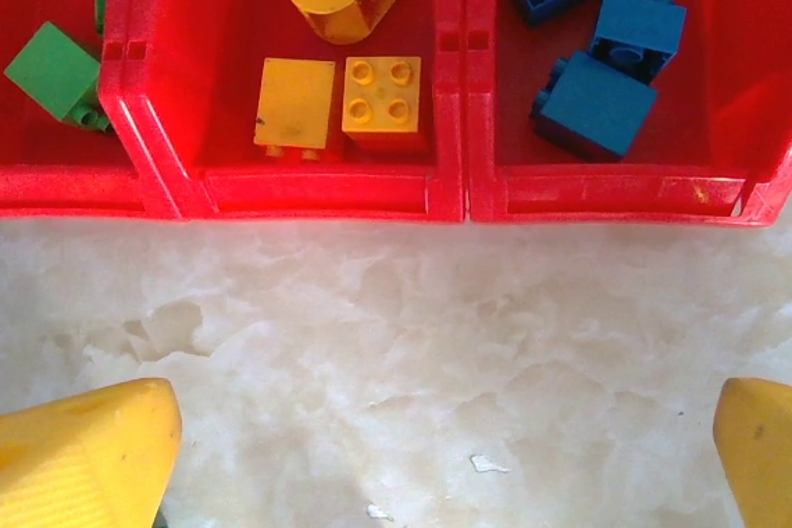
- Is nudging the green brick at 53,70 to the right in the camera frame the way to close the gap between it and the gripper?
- yes
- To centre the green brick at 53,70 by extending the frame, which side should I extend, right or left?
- left
